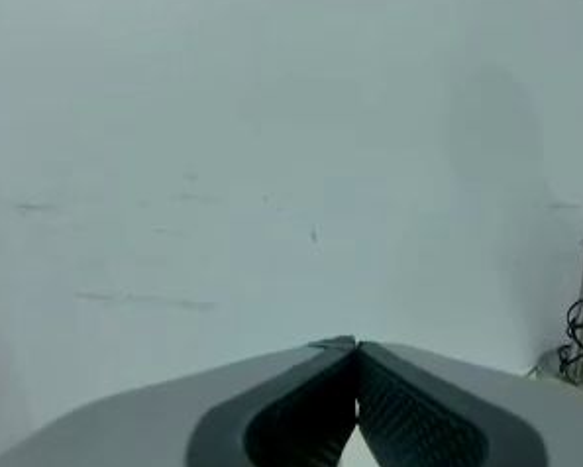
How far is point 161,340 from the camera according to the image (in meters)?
0.49

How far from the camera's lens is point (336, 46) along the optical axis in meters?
0.43

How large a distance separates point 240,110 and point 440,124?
0.33 meters

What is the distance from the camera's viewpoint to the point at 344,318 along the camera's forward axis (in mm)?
449

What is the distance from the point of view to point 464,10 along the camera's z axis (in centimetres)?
40.3

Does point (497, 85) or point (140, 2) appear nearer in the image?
point (497, 85)

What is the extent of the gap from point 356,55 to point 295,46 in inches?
4.10

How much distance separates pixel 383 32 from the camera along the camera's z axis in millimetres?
424

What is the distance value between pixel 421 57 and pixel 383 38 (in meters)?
0.07

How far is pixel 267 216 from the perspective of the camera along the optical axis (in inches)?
18.01

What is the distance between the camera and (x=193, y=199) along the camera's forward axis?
0.47 m

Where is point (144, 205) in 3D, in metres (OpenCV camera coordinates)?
(-0.244, -0.043, 0.481)

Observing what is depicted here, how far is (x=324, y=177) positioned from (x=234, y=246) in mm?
175

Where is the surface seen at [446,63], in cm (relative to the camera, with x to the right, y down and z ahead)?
(25.9, -29.5, 41.4)

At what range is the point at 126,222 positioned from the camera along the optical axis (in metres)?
0.49

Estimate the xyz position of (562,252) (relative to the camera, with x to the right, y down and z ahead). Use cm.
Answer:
(48.2, 4.6, 39.9)

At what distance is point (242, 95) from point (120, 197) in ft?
0.87

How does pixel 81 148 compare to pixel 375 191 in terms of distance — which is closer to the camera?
pixel 375 191

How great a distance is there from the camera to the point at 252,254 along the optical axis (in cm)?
46.2

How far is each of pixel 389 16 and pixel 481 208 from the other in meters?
0.38

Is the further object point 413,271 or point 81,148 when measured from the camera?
point 81,148
